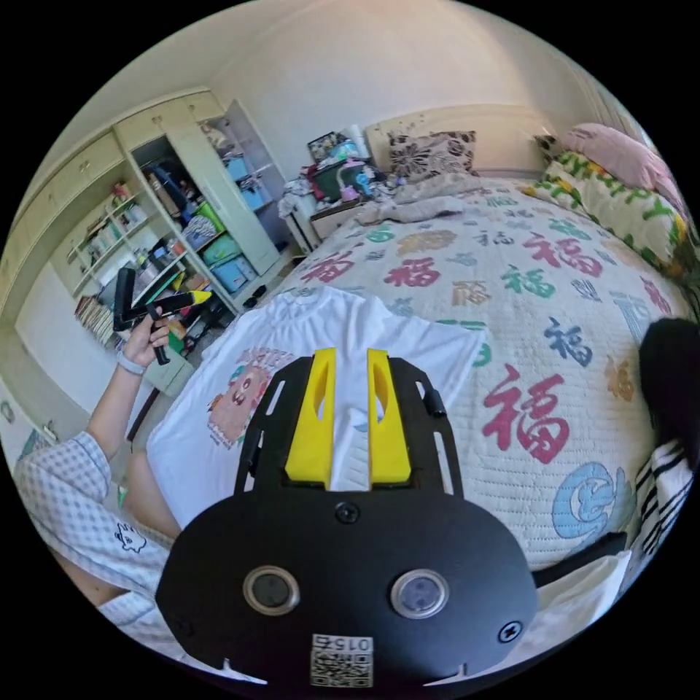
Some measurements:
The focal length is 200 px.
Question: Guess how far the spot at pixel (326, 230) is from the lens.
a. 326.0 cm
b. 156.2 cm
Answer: b. 156.2 cm

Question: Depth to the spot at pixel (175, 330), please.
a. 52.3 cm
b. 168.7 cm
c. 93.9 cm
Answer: b. 168.7 cm

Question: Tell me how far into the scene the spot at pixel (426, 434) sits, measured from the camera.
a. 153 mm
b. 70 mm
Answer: b. 70 mm

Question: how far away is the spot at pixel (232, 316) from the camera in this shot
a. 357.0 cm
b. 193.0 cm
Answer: b. 193.0 cm

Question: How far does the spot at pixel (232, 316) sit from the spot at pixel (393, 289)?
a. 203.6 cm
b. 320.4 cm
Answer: a. 203.6 cm

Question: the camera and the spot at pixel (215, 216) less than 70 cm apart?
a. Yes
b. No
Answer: b. No

